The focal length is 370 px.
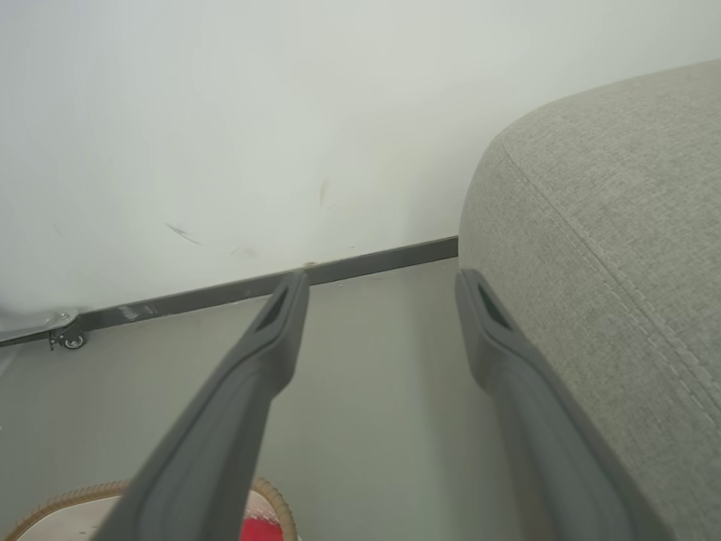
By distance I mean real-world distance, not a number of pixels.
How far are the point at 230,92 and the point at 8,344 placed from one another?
0.77 metres

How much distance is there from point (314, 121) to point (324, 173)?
8.2 cm

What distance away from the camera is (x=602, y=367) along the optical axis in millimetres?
167

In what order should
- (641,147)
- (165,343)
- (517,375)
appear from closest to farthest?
(517,375), (641,147), (165,343)

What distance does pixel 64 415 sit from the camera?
63.4cm

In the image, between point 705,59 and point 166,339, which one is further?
point 166,339

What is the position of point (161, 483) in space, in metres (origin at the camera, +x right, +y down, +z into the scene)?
(-0.032, 0.034, 0.057)

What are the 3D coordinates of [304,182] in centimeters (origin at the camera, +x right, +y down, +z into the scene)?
(-8.9, -14.5, 62.8)

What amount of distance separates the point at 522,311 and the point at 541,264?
3.4 cm

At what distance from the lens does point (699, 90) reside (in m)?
0.23

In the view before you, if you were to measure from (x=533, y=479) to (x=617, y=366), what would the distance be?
0.13 metres

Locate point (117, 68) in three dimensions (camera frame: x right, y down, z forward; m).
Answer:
(-0.331, -0.276, 0.521)

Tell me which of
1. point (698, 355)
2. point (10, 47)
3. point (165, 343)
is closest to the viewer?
point (698, 355)

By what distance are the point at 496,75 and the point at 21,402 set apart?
1.00 m

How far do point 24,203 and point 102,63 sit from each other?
304 millimetres

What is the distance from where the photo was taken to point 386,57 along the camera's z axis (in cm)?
52.0

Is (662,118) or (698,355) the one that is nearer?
(698,355)

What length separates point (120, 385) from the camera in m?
0.66

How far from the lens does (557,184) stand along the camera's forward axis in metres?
0.23

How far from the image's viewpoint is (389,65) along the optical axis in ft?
1.72

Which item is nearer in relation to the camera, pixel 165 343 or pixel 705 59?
pixel 705 59

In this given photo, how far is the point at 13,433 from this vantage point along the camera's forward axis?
0.62 m

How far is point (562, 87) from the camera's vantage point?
21.41 inches
